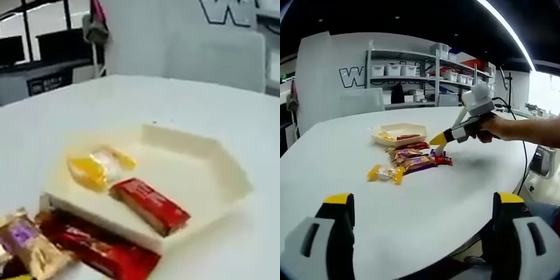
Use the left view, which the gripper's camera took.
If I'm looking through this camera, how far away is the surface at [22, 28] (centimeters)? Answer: About 373.0 centimeters.
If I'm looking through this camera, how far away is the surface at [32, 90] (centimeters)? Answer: About 202.7 centimeters.
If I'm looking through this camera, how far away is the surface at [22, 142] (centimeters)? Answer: About 38.0 centimeters.
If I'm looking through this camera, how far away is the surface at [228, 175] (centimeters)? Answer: About 25.4 centimeters.
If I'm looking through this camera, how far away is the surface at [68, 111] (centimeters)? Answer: About 55.1 centimeters.
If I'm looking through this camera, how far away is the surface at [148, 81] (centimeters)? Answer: About 94.7 centimeters.
